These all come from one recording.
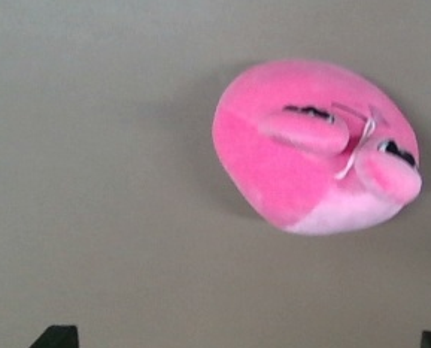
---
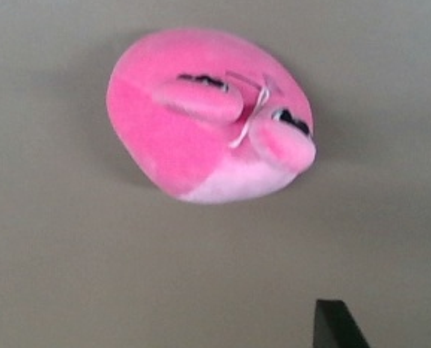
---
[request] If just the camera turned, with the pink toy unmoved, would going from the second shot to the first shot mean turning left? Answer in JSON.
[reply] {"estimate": "yes"}
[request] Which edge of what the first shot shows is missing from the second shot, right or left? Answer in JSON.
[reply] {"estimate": "left"}
